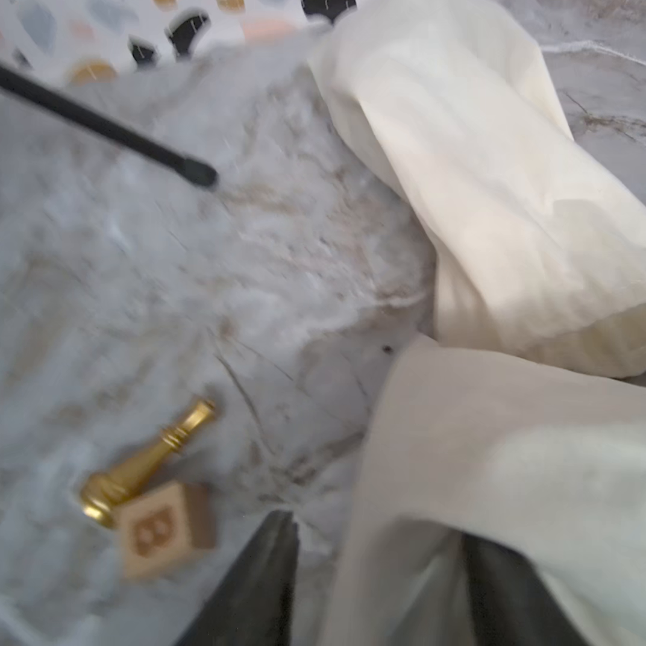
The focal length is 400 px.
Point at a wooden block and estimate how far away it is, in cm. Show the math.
Position in the image: (167, 519)
Opposite edges: (147, 493), (179, 563)
Span in the image = √((179 - 147)² + (563 - 493)²) = 77 px
Actual span ≈ 3.2 cm
Depth = focal length × actual span / span in the image = 400 × 3.2 / 77 = 16.6 cm
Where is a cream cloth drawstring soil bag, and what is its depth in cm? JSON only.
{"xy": [572, 285], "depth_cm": 20.9}
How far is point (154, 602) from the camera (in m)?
0.191
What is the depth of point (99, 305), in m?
0.264
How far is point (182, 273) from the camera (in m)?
0.272
